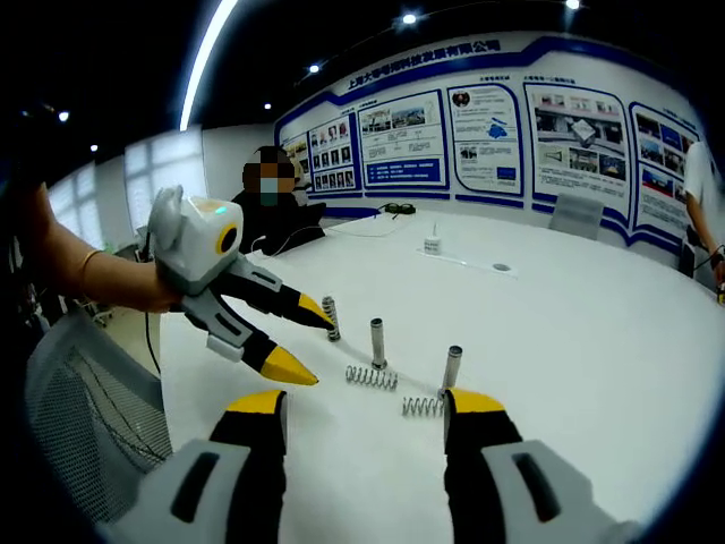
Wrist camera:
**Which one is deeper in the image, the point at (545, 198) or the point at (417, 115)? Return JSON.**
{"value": "point at (417, 115)"}

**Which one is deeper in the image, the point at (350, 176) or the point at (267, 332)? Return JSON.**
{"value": "point at (350, 176)"}

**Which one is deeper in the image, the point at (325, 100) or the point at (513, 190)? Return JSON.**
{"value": "point at (325, 100)"}

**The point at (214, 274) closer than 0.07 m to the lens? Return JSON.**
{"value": false}

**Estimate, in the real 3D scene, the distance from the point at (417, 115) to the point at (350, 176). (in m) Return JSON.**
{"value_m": 1.31}

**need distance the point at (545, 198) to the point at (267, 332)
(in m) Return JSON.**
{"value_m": 2.16}

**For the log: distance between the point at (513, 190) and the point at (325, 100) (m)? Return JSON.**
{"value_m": 2.87}

